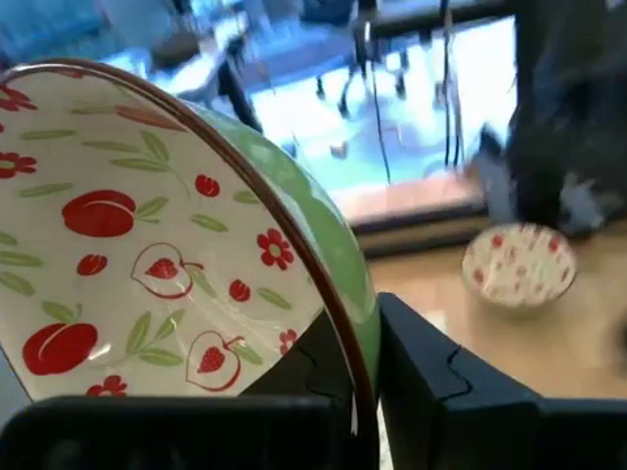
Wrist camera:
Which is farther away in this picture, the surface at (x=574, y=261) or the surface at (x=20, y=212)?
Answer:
surface at (x=574, y=261)
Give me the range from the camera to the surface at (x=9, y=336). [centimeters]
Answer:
13.8
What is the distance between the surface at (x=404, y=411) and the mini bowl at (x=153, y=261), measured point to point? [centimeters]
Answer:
10.7
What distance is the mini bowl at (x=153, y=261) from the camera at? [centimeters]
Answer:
14.9
